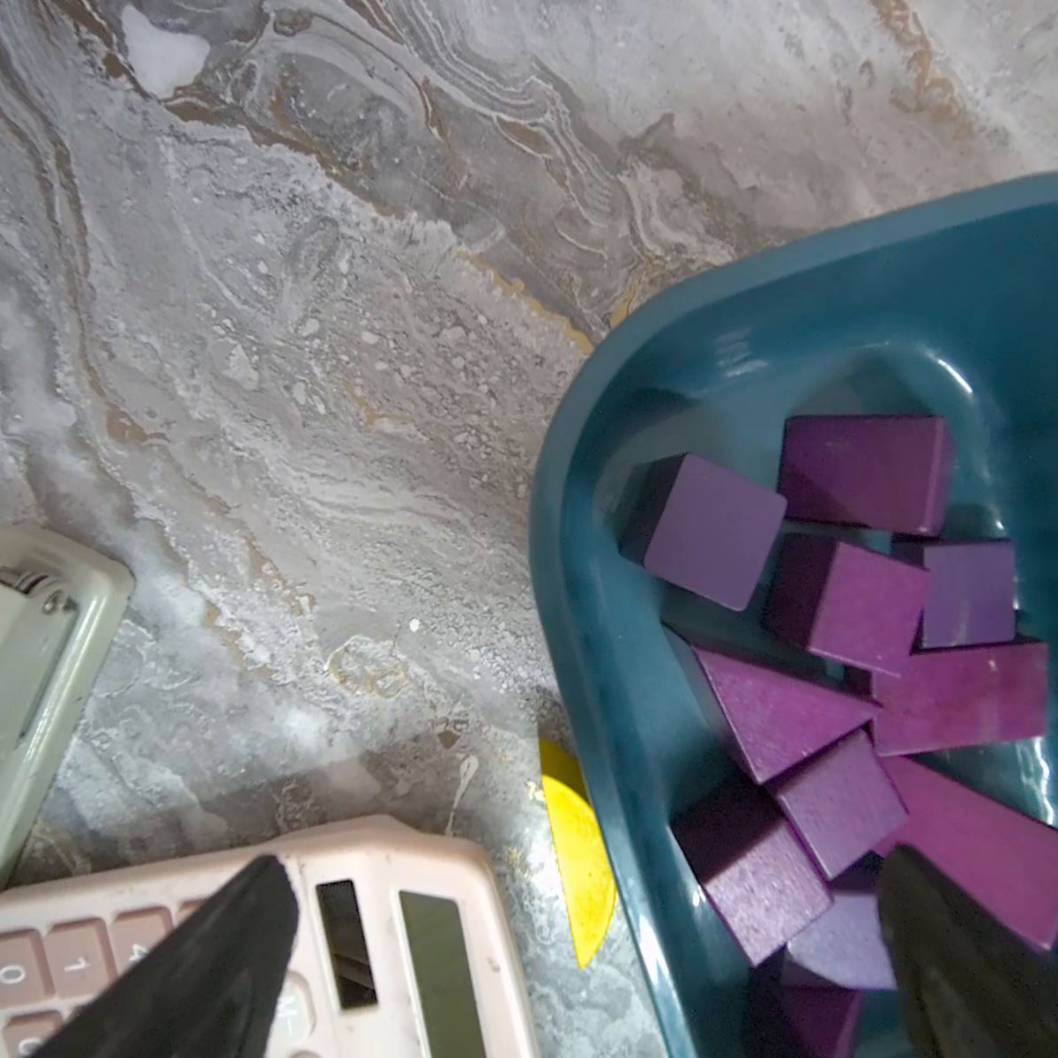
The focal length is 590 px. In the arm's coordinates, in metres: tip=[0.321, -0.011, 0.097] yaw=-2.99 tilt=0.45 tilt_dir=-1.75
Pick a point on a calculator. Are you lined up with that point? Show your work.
Calculator: pixel (394, 926)
Spot straight below the gripper: (544, 707)
Gap right in the picture ≈ -0.040 m
Gap up in the picture ≈ -0.040 m
Picture right, in the arm's axes = (cos(yaw), sin(yaw)) = (cos(-2.99), sin(-2.99)) = (-0.989, -0.151)
Picture up, in the arm's axes = (-sin(yaw), cos(yaw)) = (0.151, -0.989)
Move = gap right * picture right + gap up * picture up = -0.040 * (-0.989, -0.151) + (-0.040) * (0.151, -0.989) = (0.034, 0.046) m
Goal = tip + move = (0.321, -0.011) + (0.034, 0.046) = (0.355, 0.035) m
Distance to move = sqrt(0.034^2 + 0.046^2) = 0.057 m
Lined up (within 0.02 m)? 0.057 >= 0.02, so no
